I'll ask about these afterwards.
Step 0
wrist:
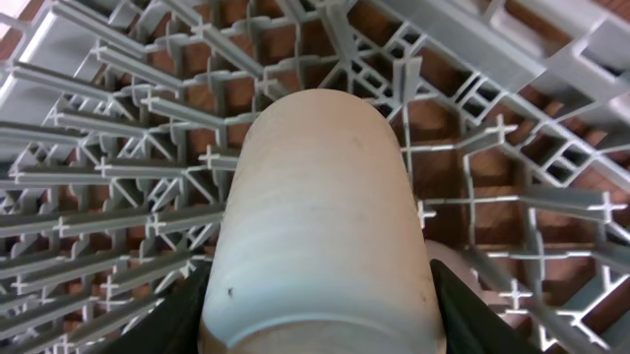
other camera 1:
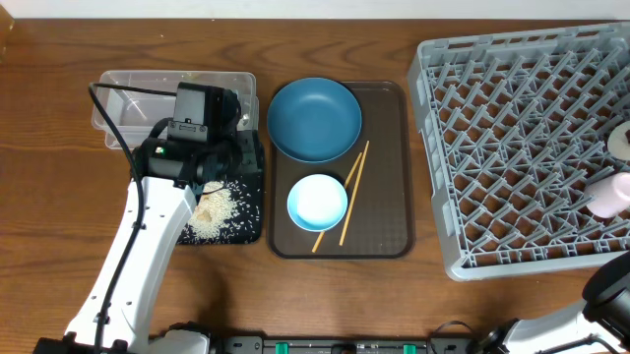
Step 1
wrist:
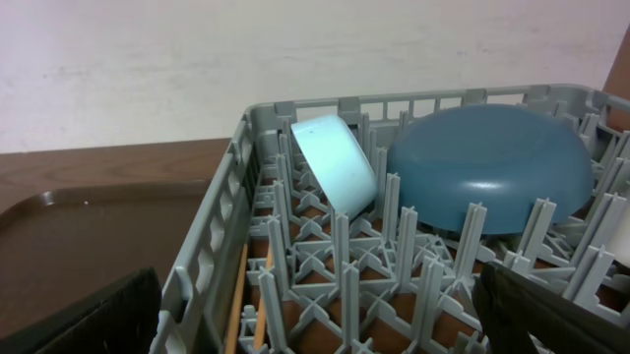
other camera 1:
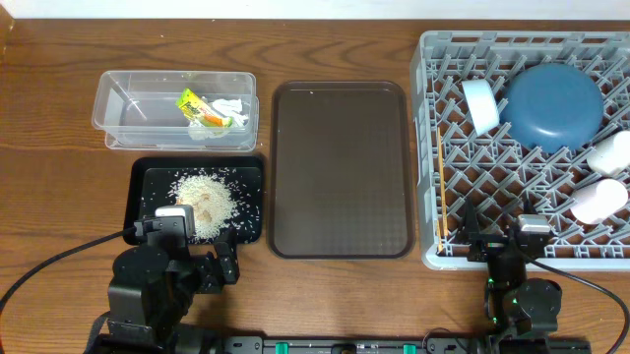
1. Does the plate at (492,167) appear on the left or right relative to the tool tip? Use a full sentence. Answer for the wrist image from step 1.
The plate at (492,167) lies to the gripper's right.
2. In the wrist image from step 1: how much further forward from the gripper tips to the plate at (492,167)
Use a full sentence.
Projected onto the approach axis, the distance from the fingertips to the plate at (492,167) comes to 18.4 cm.
